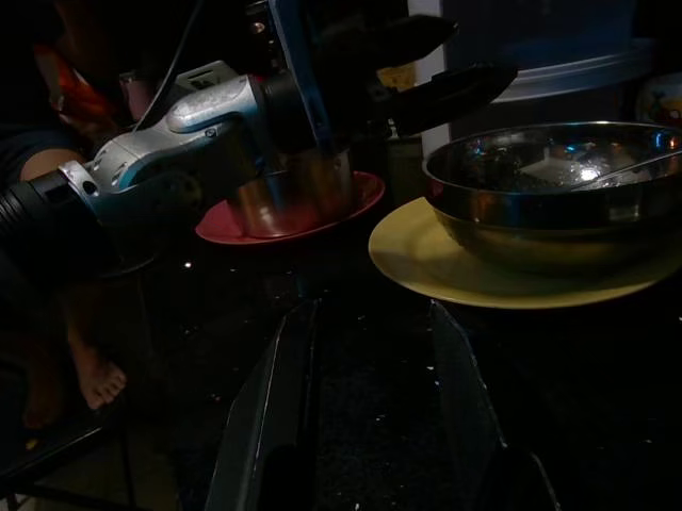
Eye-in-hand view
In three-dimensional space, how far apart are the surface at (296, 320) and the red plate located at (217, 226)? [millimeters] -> About 407 mm
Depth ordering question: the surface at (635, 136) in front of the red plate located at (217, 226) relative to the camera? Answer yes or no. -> Yes
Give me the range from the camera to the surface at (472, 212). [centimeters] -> About 25.1 cm
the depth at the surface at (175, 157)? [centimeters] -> About 22.0 cm
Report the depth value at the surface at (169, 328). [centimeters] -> About 32.7 cm
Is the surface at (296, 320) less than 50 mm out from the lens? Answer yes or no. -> No
